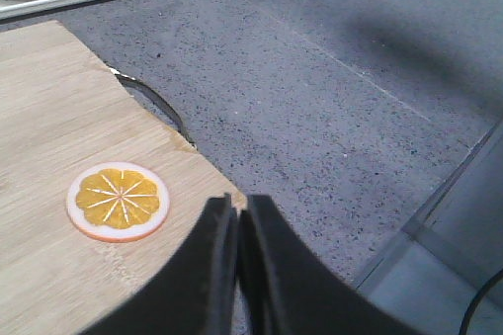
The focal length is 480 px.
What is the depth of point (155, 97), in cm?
38.4
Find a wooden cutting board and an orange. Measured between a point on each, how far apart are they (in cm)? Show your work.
Wooden cutting board: pixel (23, 110), depth ≈ 32.7 cm
Orange: pixel (117, 202), depth ≈ 28.2 cm
Offset across the image ≈ 9.1 cm
Depth offset = 32.7 − 28.2 = 4.5 cm
Straight-line distance = √(offset across the image² + depth offset²) = √(9.1² + 4.5²) = 10.2 cm
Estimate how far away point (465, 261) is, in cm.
133.1
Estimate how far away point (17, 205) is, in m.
0.27
